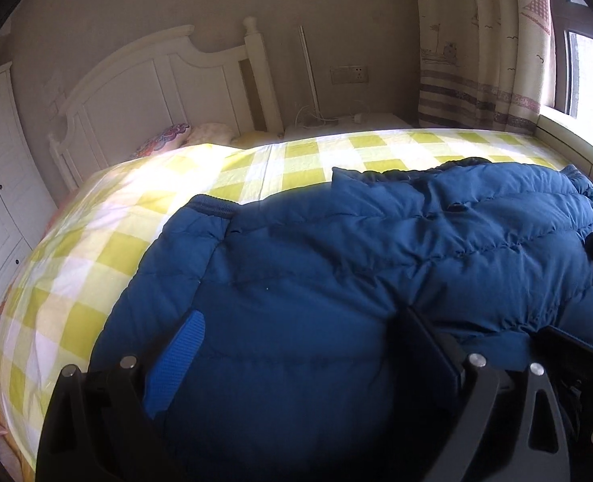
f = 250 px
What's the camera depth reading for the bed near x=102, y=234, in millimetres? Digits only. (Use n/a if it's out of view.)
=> 249
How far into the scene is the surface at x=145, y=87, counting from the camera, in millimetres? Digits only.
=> 854
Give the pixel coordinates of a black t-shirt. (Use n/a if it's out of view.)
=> n/a
